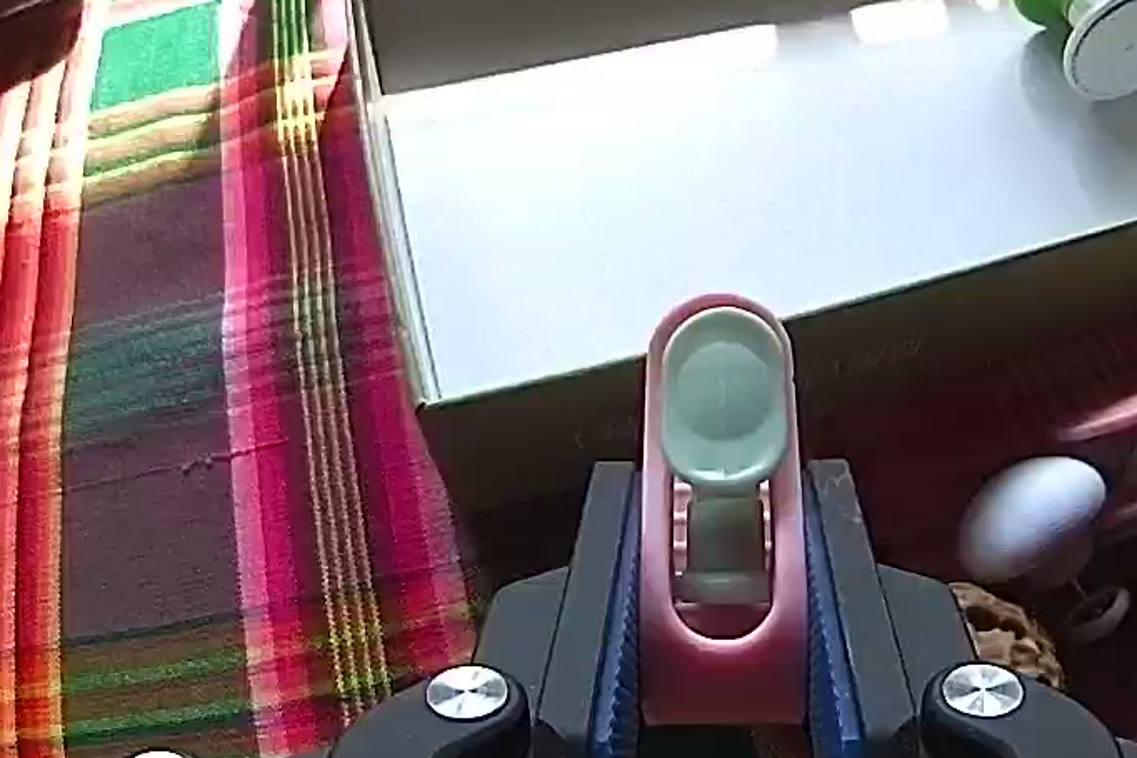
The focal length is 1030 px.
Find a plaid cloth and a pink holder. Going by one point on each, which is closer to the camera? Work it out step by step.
Plaid cloth: at (90, 487), depth ≈ 16.3 cm
Pink holder: at (711, 660), depth ≈ 9.9 cm
Comparison: 9.9 < 16.3
Answer: pink holder
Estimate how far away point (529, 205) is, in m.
0.207
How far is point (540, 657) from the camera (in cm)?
8.6
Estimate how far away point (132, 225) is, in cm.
20.2
